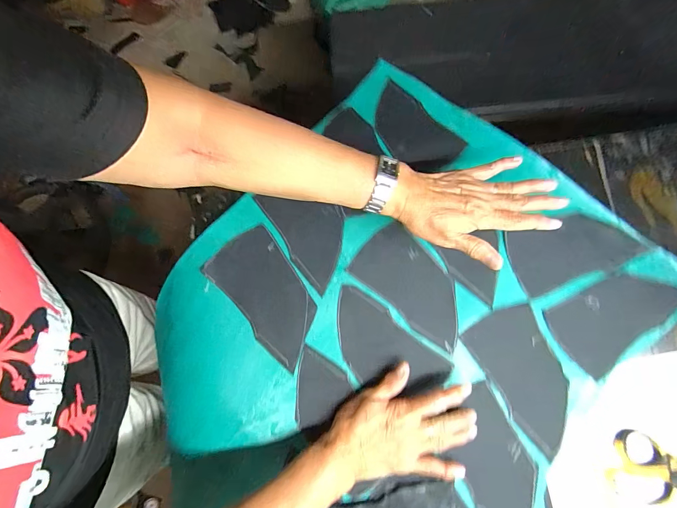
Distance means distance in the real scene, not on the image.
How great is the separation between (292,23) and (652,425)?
162.4 cm

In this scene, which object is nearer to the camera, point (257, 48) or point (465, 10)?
point (465, 10)

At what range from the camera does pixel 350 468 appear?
0.359m

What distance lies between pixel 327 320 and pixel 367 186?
0.592 ft

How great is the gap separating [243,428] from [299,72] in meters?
1.391

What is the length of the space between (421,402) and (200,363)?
27.5 centimetres

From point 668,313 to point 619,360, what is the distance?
3.42 inches

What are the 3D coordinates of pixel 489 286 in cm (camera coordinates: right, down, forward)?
(18.8, 4.1, 42.1)

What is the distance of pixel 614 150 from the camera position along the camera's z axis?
1.463 feet

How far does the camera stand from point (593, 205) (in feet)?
1.397

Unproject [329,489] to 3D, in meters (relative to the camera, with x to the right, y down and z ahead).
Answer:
(-0.009, 0.236, 0.340)

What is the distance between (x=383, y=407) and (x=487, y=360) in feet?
0.467

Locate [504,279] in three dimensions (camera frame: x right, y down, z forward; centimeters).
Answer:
(20.5, 3.1, 41.8)

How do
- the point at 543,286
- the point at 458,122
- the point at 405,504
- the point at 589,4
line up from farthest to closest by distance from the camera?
the point at 589,4, the point at 458,122, the point at 543,286, the point at 405,504

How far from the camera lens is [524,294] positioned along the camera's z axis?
1.374ft

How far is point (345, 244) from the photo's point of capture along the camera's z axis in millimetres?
439

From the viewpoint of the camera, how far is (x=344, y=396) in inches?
16.01

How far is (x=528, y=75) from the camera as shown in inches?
31.46

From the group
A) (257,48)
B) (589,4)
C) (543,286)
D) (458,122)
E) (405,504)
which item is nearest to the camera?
(405,504)

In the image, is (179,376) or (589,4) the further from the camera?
(589,4)

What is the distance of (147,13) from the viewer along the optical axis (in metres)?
1.432

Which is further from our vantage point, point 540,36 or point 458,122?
point 540,36

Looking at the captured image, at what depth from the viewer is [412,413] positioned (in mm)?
365
